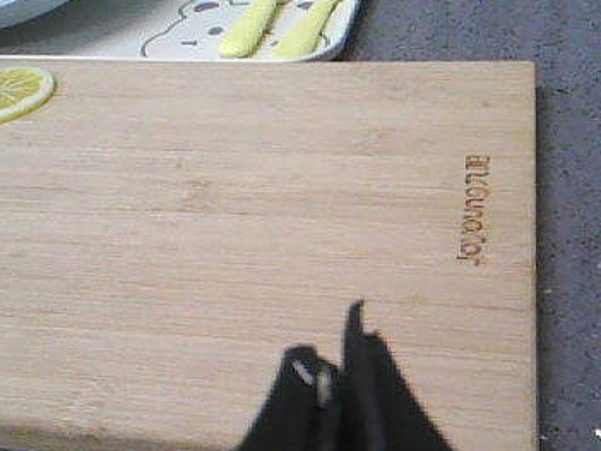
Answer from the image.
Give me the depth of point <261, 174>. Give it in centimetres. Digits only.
37.4
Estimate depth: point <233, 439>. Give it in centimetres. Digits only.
26.9
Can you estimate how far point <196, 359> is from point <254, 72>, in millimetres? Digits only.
198
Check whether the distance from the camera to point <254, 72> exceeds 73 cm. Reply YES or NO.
NO
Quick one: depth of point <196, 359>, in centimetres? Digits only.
29.5
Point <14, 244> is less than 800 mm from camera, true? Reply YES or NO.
YES
